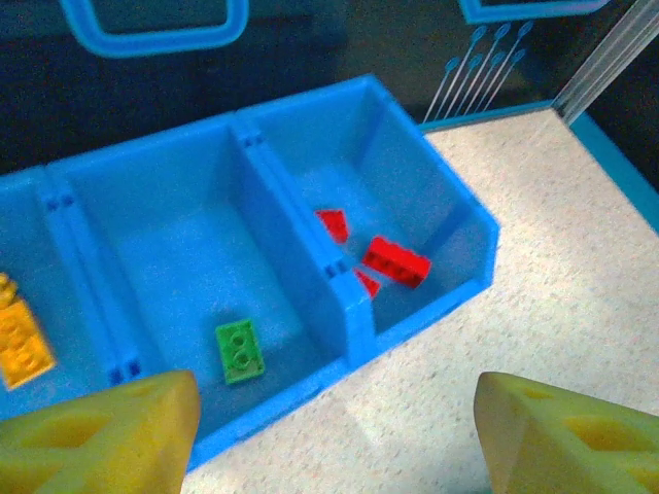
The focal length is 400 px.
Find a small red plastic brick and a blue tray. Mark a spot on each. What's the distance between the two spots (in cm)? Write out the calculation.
Small red plastic brick: at (333, 218), depth: about 42.5 cm
Blue tray: at (179, 232), depth: about 40.7 cm
Offset across the image: about 15.7 cm
Depth offset = 42.5 - 40.7 = 1.8 cm
Total distance = sqrt(offset across the image^2 + depth offset^2) = sqrt(15.7^2 + 1.8^2) = 15.8 cm
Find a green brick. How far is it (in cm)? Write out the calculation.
Location: (237, 339)
Edge pixels: (232, 324), (246, 378)
Apparent size = sqrt((246 - 232)^2 + (378 - 324)^2) = 56 px
Real size: about 4.8 cm
Depth = focal length * real size / apparent size = 400 * 4.8 / 56 = 34.3 cm
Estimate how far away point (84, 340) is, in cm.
34.3
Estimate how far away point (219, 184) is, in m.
0.404
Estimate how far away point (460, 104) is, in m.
0.570
